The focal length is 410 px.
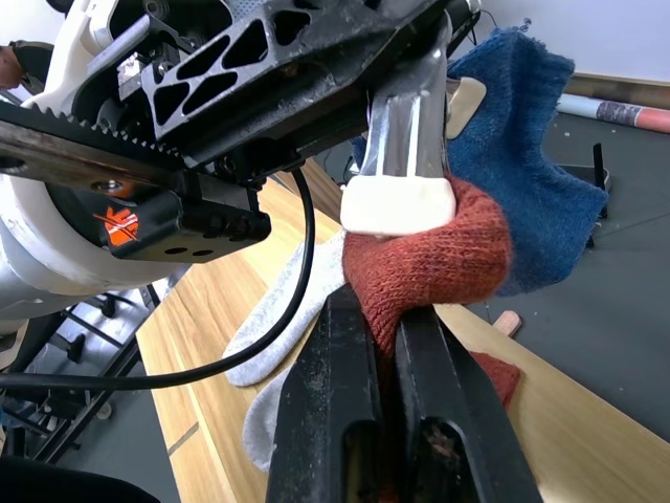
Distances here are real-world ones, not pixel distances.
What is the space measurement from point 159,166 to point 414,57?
59mm

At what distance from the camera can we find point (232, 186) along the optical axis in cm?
10.9

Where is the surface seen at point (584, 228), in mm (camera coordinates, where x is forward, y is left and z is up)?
(161, -99, 8)

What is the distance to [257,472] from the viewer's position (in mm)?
347

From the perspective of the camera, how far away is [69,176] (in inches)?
3.29

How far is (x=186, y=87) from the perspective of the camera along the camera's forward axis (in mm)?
90

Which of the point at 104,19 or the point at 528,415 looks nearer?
the point at 104,19

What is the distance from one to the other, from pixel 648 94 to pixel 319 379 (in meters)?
1.24

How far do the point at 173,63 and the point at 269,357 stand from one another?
1.079ft

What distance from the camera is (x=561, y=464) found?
0.23 m

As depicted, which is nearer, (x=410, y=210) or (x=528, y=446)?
(x=410, y=210)

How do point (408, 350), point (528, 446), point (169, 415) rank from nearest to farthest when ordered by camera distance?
point (408, 350)
point (528, 446)
point (169, 415)

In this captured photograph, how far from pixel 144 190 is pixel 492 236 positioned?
0.08 metres

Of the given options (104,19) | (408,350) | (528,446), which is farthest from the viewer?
(528,446)

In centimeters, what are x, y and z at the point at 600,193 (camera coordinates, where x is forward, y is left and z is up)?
(15.8, -10.3, 2.1)

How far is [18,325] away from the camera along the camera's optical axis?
0.18m

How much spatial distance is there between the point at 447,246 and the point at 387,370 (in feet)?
0.07

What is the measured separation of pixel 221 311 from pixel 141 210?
42.6 centimetres

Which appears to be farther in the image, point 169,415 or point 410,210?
point 169,415

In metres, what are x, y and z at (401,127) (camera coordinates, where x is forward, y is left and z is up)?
(0.081, -0.013, 0.024)

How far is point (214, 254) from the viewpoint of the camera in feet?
0.40

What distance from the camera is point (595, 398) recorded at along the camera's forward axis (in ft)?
0.79

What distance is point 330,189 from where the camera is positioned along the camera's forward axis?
546 mm
